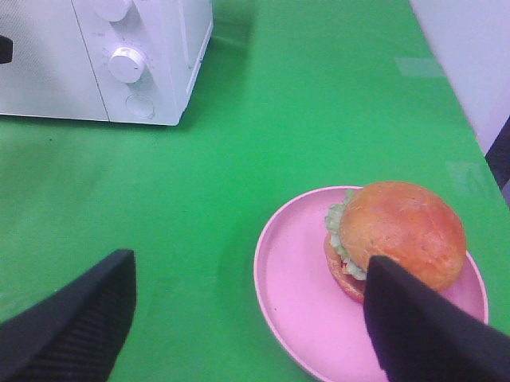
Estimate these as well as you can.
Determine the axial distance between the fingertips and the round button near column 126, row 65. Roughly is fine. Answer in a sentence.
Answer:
Measured along the approach axis, the fingertips are short of the round button near column 126, row 65 by 36 cm.
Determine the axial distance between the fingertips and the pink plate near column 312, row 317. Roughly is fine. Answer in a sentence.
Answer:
Measured along the approach axis, the fingertips are short of the pink plate near column 312, row 317 by 20 cm.
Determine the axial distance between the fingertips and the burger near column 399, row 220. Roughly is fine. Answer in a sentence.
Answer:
Measured along the approach axis, the fingertips are short of the burger near column 399, row 220 by 19 cm.
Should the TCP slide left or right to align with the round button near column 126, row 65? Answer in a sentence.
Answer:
For alignment with the round button near column 126, row 65, the direction of travel is left.
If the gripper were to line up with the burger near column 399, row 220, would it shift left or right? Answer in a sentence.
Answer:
Measured against the claw, the burger near column 399, row 220 lies right.
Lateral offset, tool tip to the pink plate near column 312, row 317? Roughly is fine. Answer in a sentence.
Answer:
The sideways correction needed to align the end effector with the pink plate near column 312, row 317 is 5 cm right.
